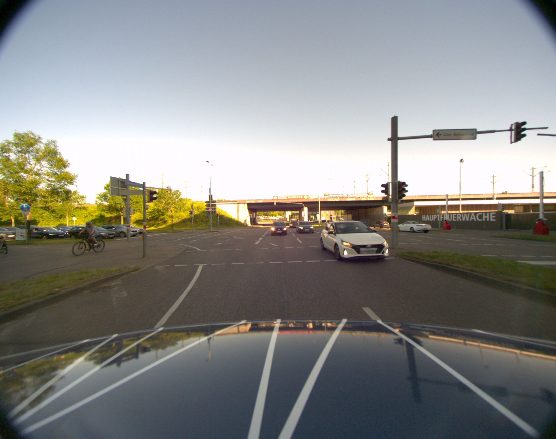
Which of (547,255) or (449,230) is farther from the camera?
(449,230)

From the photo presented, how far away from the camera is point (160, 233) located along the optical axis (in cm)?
2717

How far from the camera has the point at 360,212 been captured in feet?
203

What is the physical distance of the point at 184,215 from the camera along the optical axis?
4732cm

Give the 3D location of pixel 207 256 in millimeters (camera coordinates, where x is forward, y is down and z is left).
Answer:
(9745, 1750, 3591)

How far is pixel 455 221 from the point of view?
97.1ft

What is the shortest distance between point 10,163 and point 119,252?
54.7ft

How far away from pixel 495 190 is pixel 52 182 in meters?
77.6

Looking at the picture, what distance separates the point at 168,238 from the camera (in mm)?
21146

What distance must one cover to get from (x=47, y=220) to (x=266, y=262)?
7384 cm

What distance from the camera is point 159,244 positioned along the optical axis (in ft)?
52.1

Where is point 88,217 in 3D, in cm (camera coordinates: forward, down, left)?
(5041, -101, 4926)

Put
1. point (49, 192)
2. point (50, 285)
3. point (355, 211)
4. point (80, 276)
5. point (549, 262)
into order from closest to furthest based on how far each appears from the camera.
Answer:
point (50, 285)
point (80, 276)
point (549, 262)
point (49, 192)
point (355, 211)

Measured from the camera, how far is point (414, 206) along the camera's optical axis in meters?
38.8

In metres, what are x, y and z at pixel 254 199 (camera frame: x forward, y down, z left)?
(52.34, -5.92, 6.55)

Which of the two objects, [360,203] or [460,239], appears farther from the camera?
[360,203]

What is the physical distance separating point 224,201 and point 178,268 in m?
47.1

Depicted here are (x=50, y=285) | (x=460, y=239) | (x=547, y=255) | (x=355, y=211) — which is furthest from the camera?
(x=355, y=211)

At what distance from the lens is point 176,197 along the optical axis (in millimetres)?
38222

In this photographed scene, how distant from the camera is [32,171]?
641 inches

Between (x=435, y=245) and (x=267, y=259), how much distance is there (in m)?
9.83

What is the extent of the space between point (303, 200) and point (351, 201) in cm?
1255
